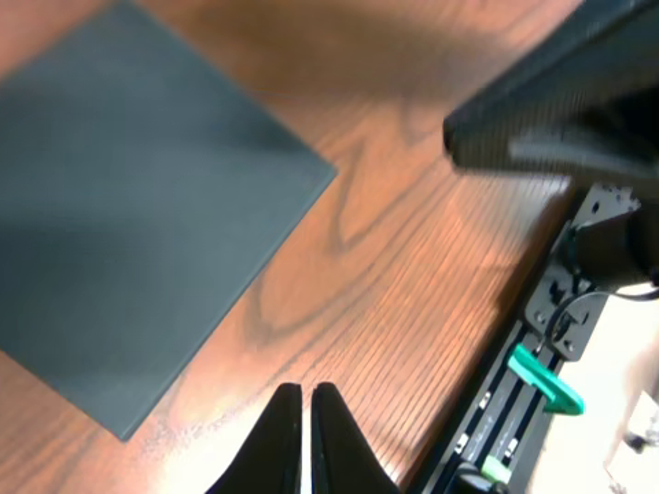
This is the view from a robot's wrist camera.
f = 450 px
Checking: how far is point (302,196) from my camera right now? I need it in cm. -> Point (302,196) lies at roughly 28.5 cm from the camera.
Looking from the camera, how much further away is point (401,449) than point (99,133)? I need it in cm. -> With point (99,133) set to zero depth, point (401,449) sits at 10.6 cm.
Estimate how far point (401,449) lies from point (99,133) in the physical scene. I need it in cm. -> Straight-line distance, point (99,133) to point (401,449): 31.1 cm.
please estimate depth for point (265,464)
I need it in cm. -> The depth of point (265,464) is 6.0 cm.
